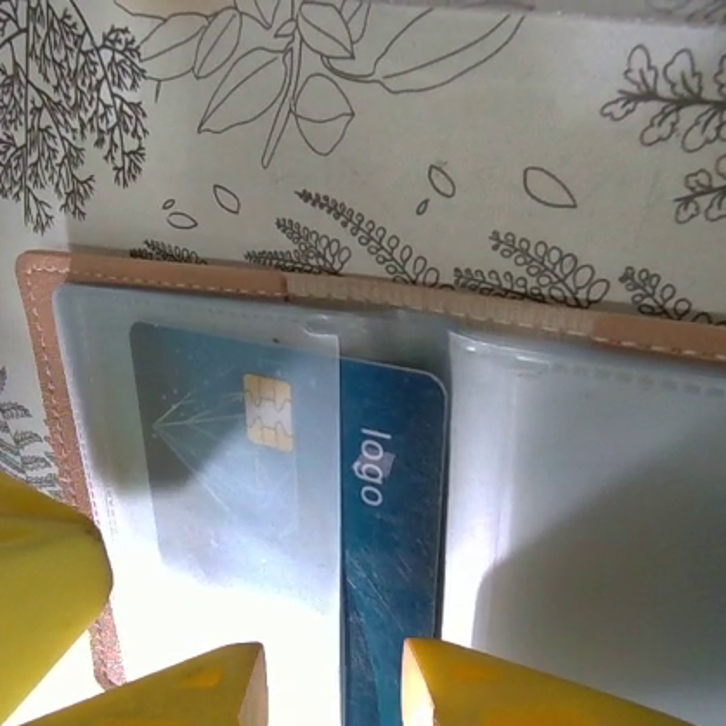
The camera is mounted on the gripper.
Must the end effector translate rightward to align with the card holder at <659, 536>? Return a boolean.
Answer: True
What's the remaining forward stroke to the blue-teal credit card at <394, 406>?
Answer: Along the gripper's pointing direction, the blue-teal credit card at <394, 406> lies ahead of the fingertips by 0.7 inches.
